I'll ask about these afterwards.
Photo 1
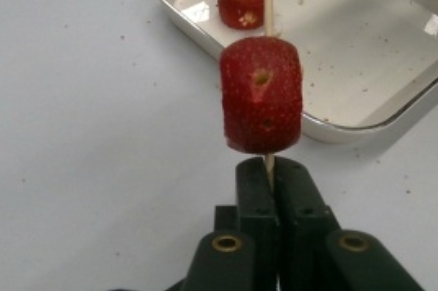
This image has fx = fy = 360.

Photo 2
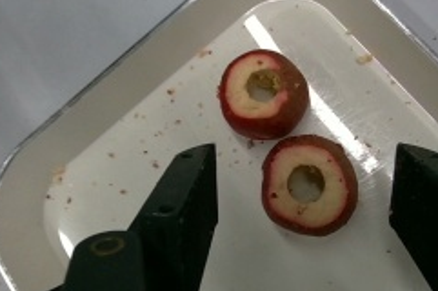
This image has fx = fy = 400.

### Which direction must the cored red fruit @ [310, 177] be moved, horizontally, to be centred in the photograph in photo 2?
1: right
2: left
2

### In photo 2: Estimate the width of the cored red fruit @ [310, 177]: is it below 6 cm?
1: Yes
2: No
1

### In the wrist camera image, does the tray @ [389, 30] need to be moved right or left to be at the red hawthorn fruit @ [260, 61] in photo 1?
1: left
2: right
1

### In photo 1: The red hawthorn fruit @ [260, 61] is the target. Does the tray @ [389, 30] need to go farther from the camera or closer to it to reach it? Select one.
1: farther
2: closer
2

